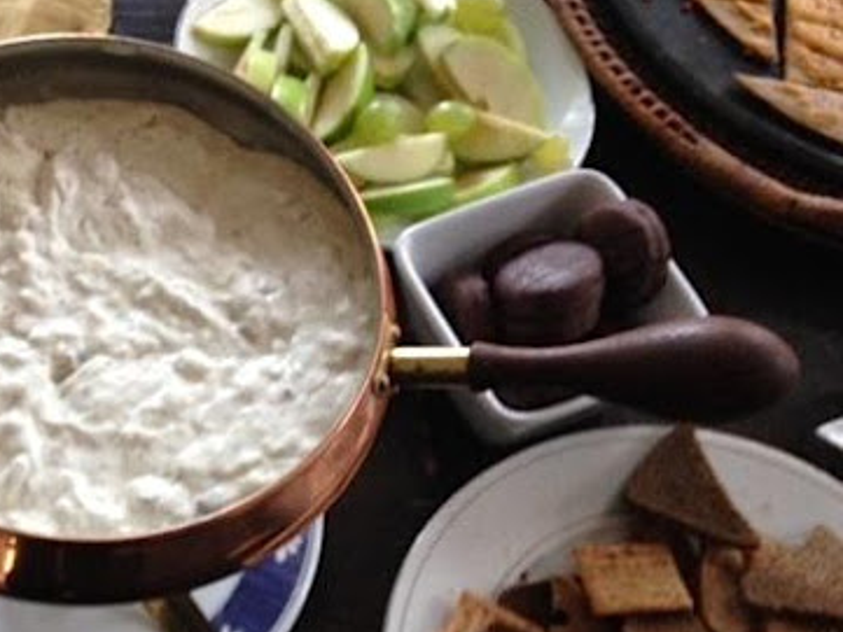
<question>Is it the white ceramic bowl at (468, 253) or the copper fondue pot that's closer to the camera?</question>
<answer>The copper fondue pot.</answer>
<question>Tell me the distance between the green apple slice at (395, 159) and the copper fondue pot at (290, 493). Answer in inches.</question>
<answer>About 10.1 inches.</answer>
<question>Tell me if the white ceramic bowl at (468, 253) is wider than 10 inches. (Y/N)</question>
<answer>N.</answer>
